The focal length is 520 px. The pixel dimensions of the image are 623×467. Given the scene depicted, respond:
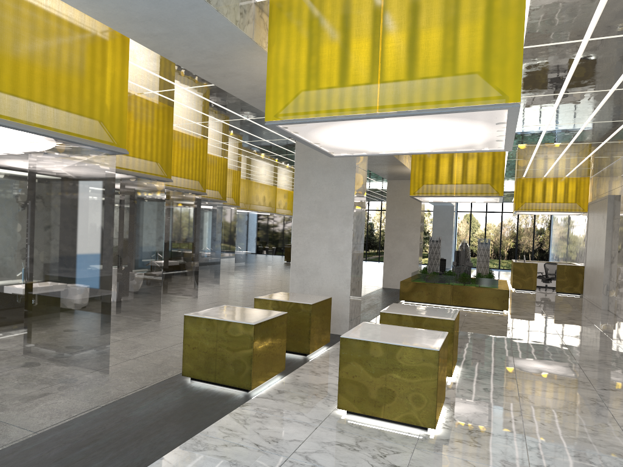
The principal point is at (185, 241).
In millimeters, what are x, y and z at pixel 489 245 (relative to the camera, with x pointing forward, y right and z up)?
(21059, 12334, -160)

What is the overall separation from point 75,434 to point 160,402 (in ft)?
5.34

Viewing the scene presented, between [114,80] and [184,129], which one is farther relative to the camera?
[184,129]

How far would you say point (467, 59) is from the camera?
608cm

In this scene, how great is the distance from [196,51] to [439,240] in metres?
17.5

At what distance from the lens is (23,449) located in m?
5.96

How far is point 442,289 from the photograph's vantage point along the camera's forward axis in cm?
1961

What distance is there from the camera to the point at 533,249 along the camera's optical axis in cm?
4387

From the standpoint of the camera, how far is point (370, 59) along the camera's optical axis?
262 inches

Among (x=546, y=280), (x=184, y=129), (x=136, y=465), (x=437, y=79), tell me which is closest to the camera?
(x=136, y=465)

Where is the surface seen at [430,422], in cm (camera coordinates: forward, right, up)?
(685, 322, -239)

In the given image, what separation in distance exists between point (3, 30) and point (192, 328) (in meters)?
5.25

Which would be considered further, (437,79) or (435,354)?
(435,354)

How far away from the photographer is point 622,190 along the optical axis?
62.9 feet

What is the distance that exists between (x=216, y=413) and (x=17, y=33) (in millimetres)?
5868

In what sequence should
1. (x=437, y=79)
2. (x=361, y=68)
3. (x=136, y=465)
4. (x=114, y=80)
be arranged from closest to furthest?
1. (x=136, y=465)
2. (x=437, y=79)
3. (x=361, y=68)
4. (x=114, y=80)

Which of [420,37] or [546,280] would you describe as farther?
[546,280]

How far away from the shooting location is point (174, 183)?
1741 centimetres

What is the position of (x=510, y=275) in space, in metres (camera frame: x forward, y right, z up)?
(38.94, 24.35, -2.53)

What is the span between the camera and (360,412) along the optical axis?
7.31 meters

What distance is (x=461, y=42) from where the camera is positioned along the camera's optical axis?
241 inches

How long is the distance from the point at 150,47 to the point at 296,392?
594 cm

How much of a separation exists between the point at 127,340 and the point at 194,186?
26.8 feet
